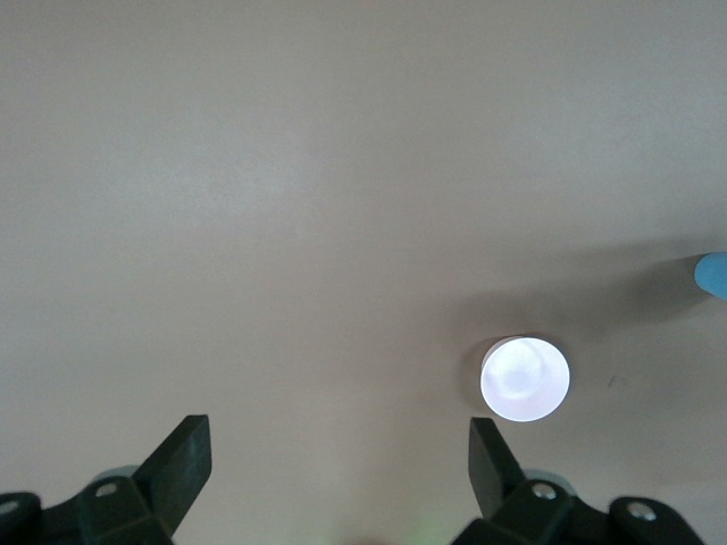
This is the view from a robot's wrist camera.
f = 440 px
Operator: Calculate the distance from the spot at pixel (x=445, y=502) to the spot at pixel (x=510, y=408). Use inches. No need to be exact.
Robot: 7 in
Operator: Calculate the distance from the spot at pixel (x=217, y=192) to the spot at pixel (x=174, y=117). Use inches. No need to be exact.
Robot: 4 in
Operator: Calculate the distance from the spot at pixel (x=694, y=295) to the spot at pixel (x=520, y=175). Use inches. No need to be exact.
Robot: 12 in
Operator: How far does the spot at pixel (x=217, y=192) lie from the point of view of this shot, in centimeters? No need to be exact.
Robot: 60 cm
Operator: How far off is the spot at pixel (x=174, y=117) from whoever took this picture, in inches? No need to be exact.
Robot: 23 in
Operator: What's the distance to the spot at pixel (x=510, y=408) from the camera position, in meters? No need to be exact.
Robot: 0.62 m
